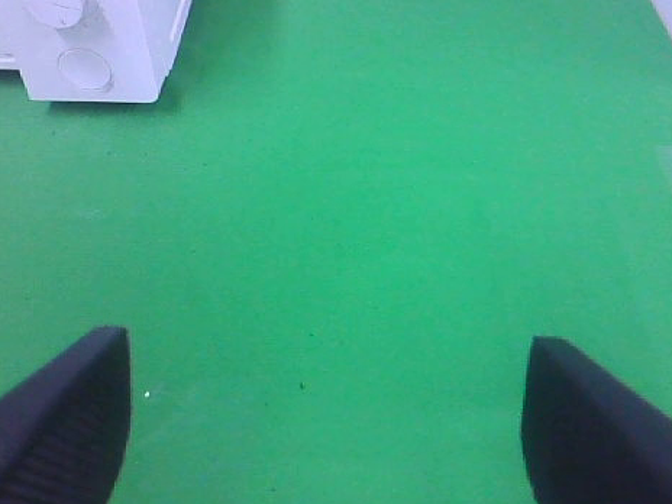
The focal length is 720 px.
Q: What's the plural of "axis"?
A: Axes
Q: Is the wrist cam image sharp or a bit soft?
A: It's a bit soft, and the dark shapes in the bottom corners are blurry.
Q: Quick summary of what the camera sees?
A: A mostly bare green surface with part of a white object at the top left and two dark, blurry gripper fingers at the bottom corners.
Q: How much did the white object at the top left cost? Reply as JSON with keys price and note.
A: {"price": null, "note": "can't tell the price from a photo"}
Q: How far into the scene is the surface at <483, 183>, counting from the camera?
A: about 49.9 cm
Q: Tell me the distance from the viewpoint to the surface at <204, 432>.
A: about 39.0 cm
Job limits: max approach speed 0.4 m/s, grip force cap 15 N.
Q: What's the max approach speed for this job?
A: 0.4 m/s
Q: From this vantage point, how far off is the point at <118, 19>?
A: about 46.1 cm
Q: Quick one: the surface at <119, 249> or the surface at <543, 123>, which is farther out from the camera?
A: the surface at <543, 123>
